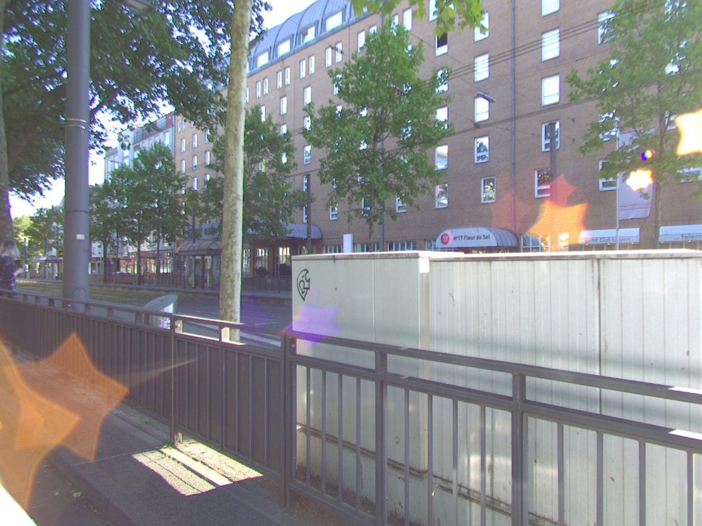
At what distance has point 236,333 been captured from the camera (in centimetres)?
1070

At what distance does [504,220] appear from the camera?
30.9 metres

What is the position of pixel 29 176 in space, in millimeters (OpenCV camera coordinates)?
(-24491, -6452, 37998)

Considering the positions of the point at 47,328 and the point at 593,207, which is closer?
the point at 47,328

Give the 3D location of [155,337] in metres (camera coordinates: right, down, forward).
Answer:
(-3.89, 1.45, 9.83)

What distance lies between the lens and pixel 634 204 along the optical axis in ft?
69.3

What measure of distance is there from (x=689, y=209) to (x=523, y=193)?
9144 mm

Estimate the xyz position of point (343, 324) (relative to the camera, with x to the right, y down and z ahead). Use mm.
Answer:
(-213, 1754, 14117)

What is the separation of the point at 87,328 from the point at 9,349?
14.8 ft

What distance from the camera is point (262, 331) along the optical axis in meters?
12.9

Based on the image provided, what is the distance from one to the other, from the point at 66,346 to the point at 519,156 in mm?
29116

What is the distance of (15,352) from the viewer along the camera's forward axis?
7.85 meters

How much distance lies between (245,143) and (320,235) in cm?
3995

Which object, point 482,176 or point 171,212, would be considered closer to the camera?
point 482,176

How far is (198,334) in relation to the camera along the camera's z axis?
1050 centimetres

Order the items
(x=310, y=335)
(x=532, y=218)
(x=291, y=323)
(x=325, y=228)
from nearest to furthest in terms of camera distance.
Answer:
(x=310, y=335)
(x=291, y=323)
(x=532, y=218)
(x=325, y=228)

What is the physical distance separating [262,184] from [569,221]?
18312mm

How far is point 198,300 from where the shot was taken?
27.7 m

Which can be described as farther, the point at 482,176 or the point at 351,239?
the point at 351,239

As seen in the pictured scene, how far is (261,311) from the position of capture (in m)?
19.5

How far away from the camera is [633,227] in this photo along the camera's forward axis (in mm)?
25265

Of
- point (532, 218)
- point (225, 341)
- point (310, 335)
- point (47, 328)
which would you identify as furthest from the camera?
point (532, 218)

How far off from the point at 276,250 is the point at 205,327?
39055 mm
